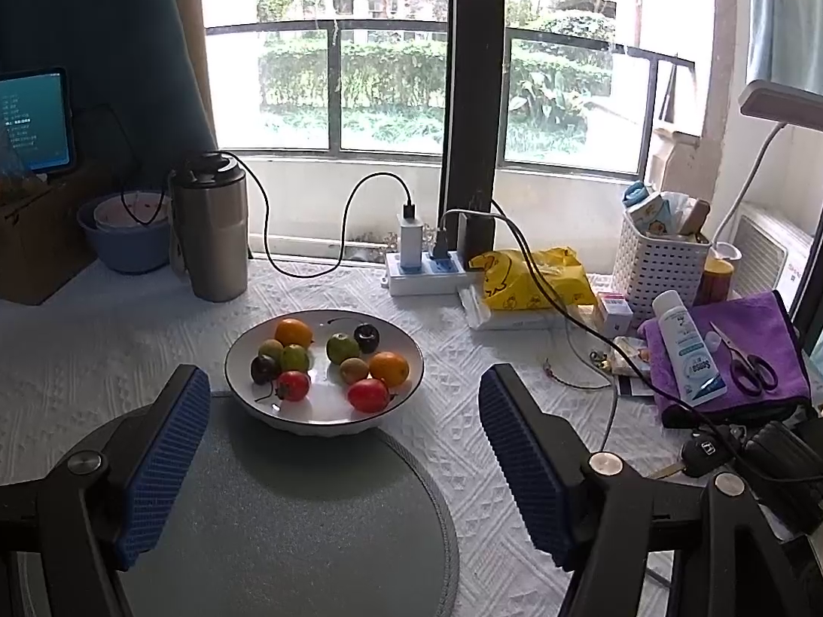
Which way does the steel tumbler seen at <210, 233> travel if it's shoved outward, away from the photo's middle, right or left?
left
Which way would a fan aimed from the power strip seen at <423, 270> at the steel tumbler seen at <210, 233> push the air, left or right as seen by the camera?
left
